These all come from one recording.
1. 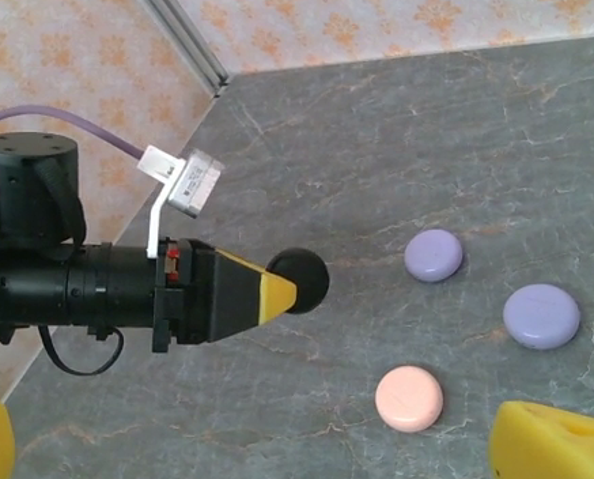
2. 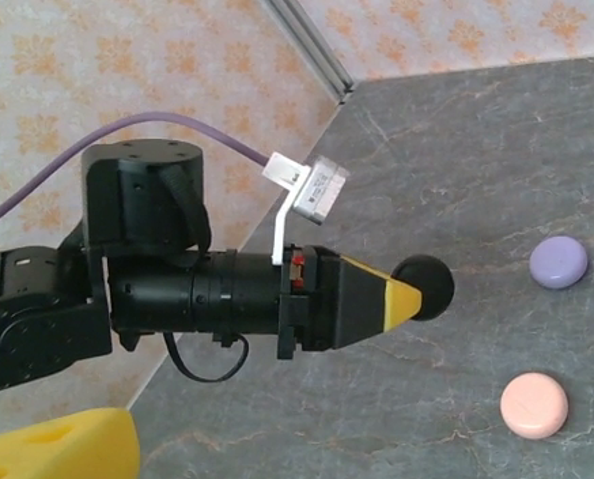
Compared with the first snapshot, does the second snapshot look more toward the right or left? left
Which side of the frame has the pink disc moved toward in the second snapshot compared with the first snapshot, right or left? right
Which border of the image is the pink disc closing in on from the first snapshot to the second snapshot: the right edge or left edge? right edge
